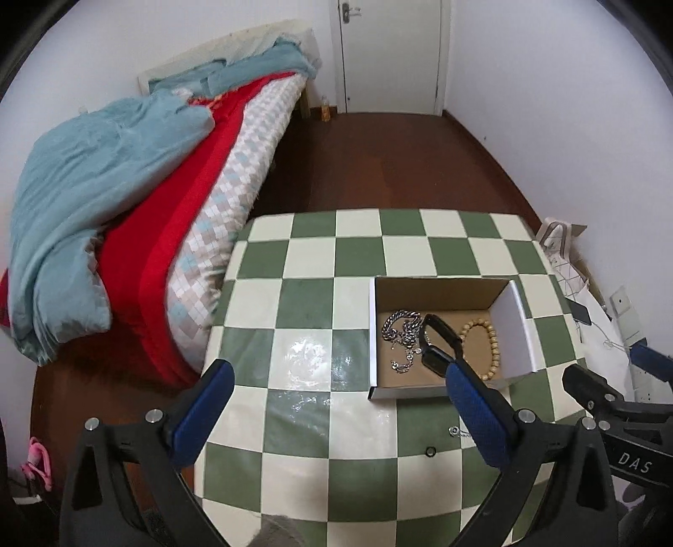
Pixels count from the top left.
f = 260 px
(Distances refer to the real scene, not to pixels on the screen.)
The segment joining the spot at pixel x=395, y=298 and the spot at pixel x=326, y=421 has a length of 16.1cm.
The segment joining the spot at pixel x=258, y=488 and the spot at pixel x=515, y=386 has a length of 32.7cm.
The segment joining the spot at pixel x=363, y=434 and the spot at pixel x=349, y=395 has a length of 4.7cm.
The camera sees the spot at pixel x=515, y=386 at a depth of 25.1cm.
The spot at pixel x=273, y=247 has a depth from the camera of 39.7cm.
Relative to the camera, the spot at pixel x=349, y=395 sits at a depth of 26.9cm.
